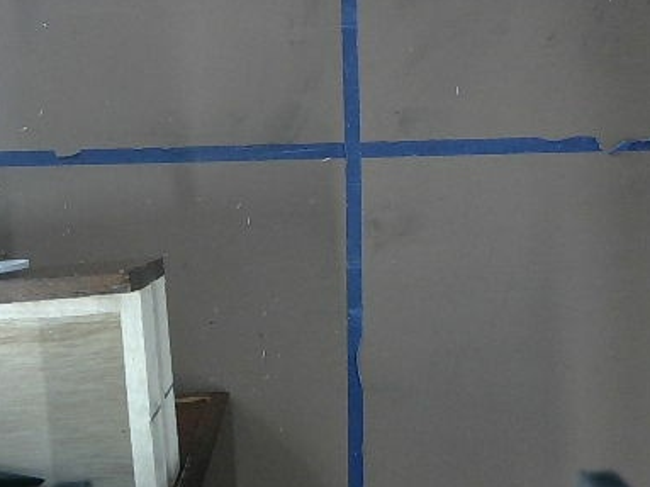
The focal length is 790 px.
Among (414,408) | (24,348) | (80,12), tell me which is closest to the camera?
(24,348)

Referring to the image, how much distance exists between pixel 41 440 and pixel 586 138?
0.364 m

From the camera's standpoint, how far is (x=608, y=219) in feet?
1.670

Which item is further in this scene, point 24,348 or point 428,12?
point 428,12

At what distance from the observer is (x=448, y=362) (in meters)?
0.514

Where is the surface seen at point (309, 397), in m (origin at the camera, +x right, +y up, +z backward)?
(-0.010, -0.099, -0.513)

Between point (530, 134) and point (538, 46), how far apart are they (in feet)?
0.180

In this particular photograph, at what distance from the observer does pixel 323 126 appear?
496mm

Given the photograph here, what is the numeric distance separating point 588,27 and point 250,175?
0.229m

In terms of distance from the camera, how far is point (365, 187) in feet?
1.644

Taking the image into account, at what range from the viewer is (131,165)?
49.4 cm

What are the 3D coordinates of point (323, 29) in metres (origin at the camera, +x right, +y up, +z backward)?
(-0.001, 0.134, -0.490)

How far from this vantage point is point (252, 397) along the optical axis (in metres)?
0.511

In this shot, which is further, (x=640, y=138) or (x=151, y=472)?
(x=640, y=138)

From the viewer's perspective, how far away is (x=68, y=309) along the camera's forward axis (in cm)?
38.1

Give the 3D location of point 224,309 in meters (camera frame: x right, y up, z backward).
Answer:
(-0.064, -0.042, -0.505)

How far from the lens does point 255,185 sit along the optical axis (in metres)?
0.498

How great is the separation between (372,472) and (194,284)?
6.59 inches

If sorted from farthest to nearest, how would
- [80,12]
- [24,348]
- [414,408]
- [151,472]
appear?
[414,408] → [80,12] → [24,348] → [151,472]

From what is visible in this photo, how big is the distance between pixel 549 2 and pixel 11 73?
34.1cm

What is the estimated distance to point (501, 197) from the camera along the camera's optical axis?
0.505 m

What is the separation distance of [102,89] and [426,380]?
0.913ft

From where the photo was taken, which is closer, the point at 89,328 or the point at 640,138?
the point at 89,328
